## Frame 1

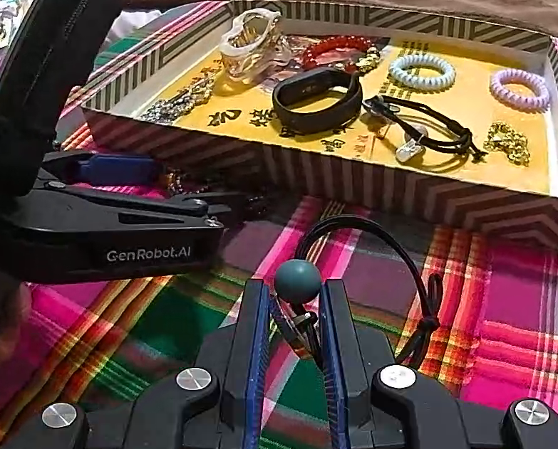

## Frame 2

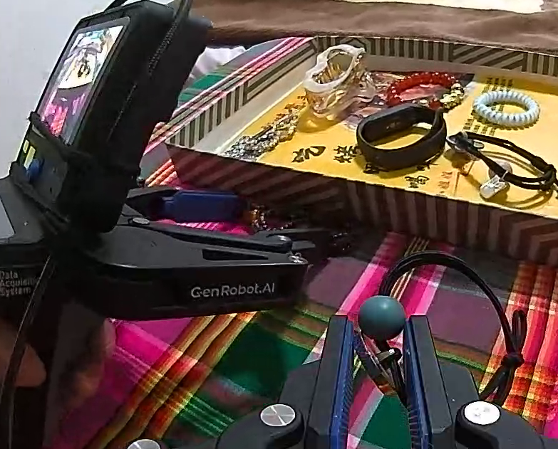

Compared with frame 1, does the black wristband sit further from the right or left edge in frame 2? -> left
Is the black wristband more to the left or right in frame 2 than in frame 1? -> right
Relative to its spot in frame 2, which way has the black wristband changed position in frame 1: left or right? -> left
